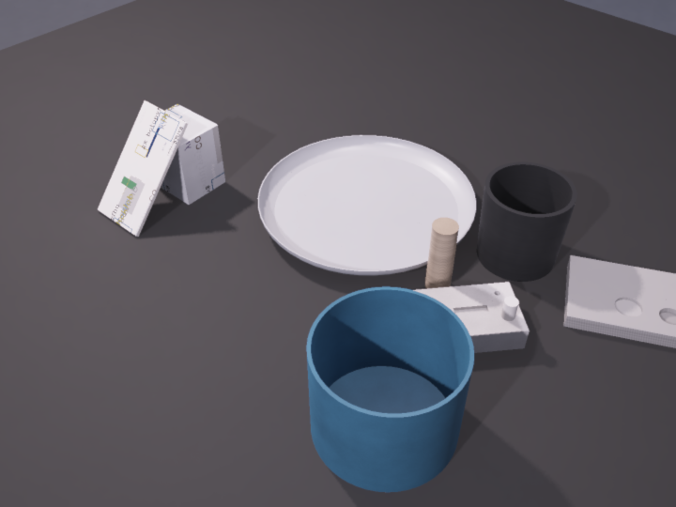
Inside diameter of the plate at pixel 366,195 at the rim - 8.7 inches
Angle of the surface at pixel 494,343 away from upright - 0 deg
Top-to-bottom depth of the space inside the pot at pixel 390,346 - 3.6 inches
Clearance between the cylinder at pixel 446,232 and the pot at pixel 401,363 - 3.6 inches
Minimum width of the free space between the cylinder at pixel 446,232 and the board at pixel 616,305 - 4.1 inches
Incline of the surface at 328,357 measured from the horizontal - 90 deg
